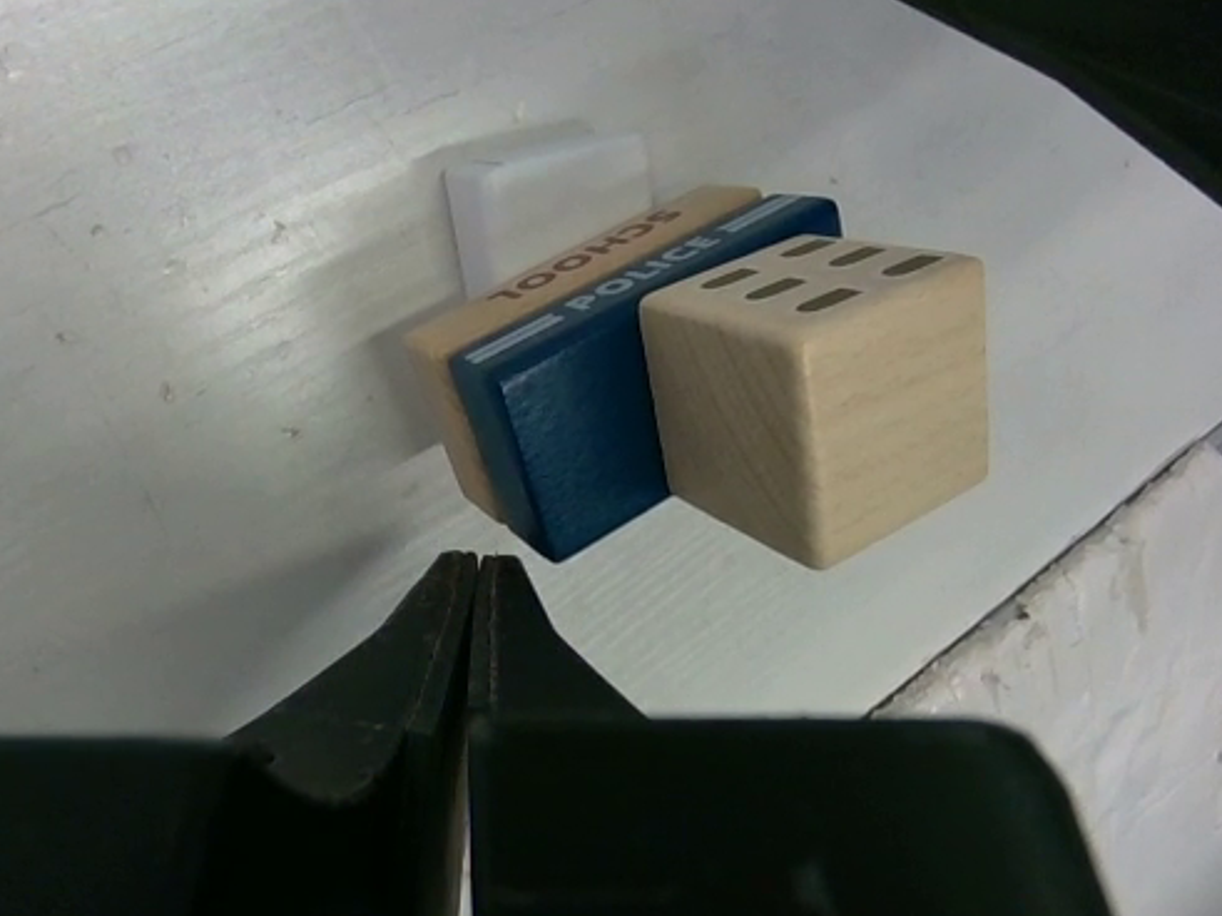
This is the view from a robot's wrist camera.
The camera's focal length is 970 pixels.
Query: the white block @ [526, 205] how wide
Report lengths in centimeters.
Result: 1.6 centimeters
Query: the beige cube @ [820, 367] how wide
Report lengths in centimeters.
Result: 3.9 centimeters
Query: depth from camera for the blue block marked POLICE
Report lengths in centimeters.
Result: 12.2 centimeters
Query: Determine the length of the white block @ [526, 205]. Report lengths in centimeters.
Result: 3.2 centimeters
